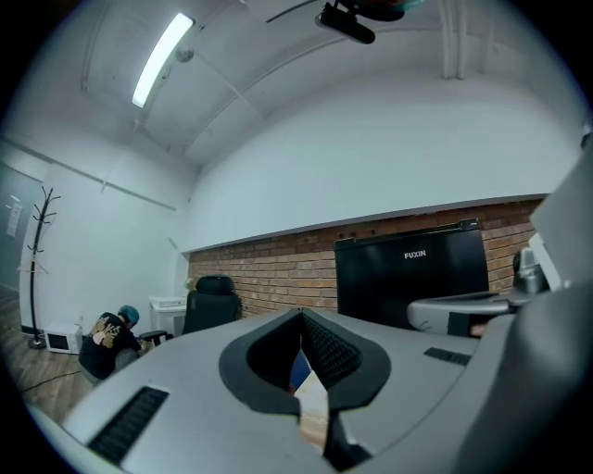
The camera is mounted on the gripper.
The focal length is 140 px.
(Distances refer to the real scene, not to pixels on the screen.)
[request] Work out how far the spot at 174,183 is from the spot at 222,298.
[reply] ~7.3 feet
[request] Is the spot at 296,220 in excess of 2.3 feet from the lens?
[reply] yes
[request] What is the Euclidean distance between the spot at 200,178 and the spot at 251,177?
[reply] ~5.3 feet
